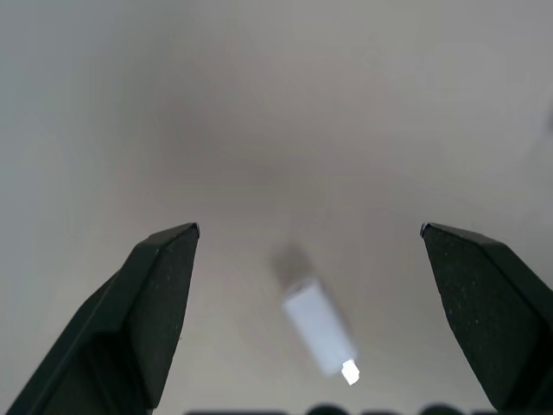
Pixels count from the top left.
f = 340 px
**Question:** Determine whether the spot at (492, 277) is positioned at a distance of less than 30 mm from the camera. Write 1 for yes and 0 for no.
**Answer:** 0

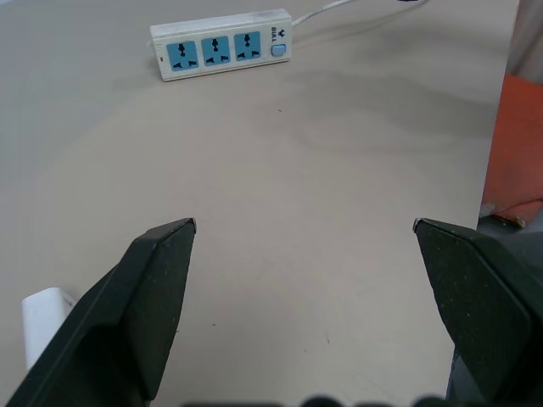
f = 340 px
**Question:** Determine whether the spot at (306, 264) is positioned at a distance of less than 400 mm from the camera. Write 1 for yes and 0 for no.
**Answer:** 1

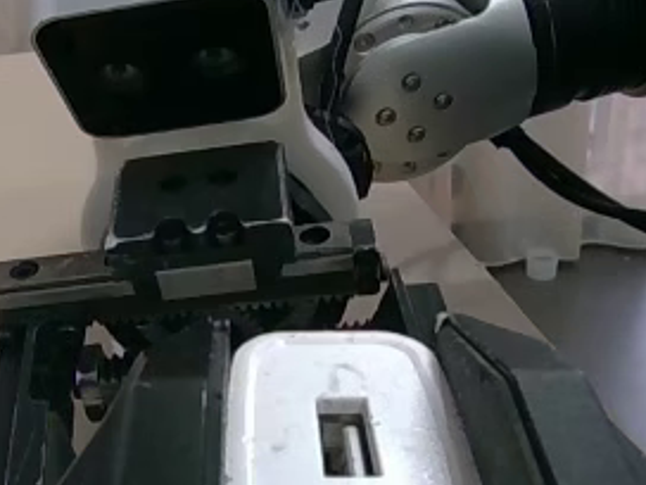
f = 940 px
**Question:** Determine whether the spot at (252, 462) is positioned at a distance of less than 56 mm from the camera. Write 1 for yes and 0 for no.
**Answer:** 0

